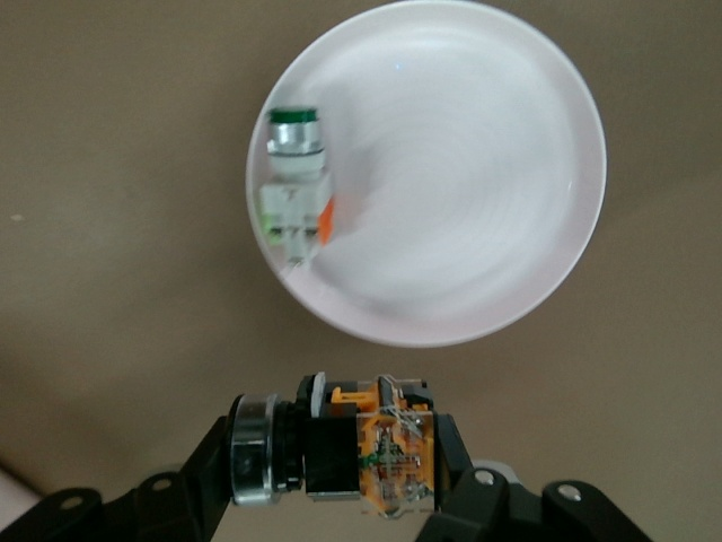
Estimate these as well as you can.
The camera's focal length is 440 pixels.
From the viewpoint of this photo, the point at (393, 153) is 23.5 cm away.
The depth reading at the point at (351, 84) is 21.7 cm.
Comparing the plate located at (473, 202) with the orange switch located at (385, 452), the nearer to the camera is the orange switch.
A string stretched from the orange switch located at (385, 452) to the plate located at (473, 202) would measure 15.4 cm.
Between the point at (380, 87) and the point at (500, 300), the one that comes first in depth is the point at (380, 87).
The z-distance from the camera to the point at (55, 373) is 33.6 cm.
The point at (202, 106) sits 23.4 cm from the camera.
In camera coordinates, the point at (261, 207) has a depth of 23.8 cm.
